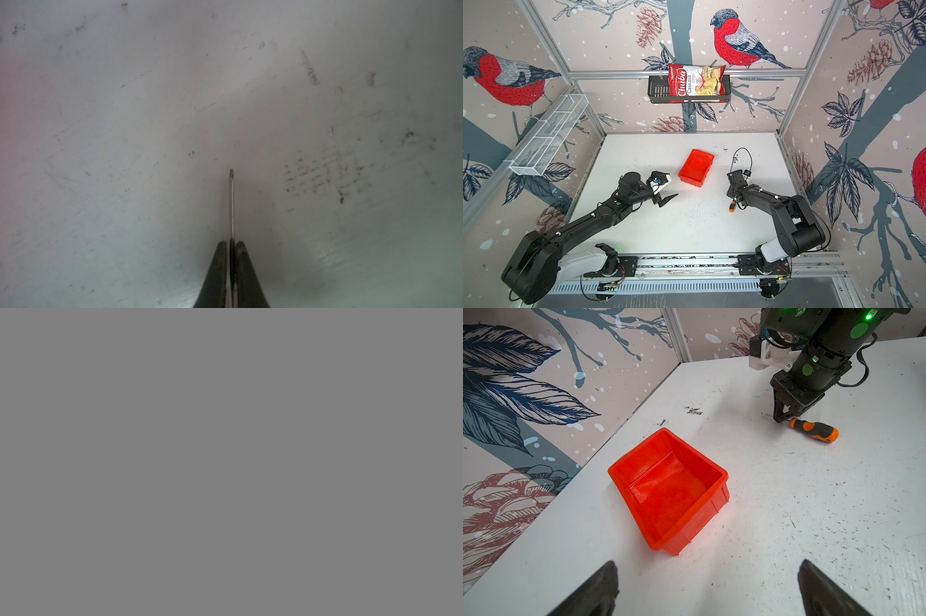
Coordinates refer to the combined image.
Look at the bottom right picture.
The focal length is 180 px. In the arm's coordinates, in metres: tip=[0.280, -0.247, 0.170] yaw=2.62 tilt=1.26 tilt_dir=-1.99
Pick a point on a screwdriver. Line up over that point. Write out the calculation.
Screwdriver: at (814, 431)
Spot straight below the gripper: (747, 615)
Error right in the image ≈ 0.153 m
Error up in the image ≈ 0.223 m
Image right, in the arm's axes = (cos(yaw), sin(yaw)) = (cos(2.62), sin(2.62)) = (-0.867, 0.498)
Image up, in the arm's axes = (-sin(yaw), cos(yaw)) = (-0.498, -0.867)
Move = error right × image right + error up × image up = 0.153 × (-0.867, 0.498) + 0.223 × (-0.498, -0.867) = (-0.244, -0.117) m
Goal = tip + move = (0.280, -0.247) + (-0.244, -0.117) = (0.036, -0.364) m
Length of the move = √((-0.244)² + (-0.117)²) = 0.271 m
Lined up to begin with (within 0.02 m)? 0.271 ≥ 0.02, so no
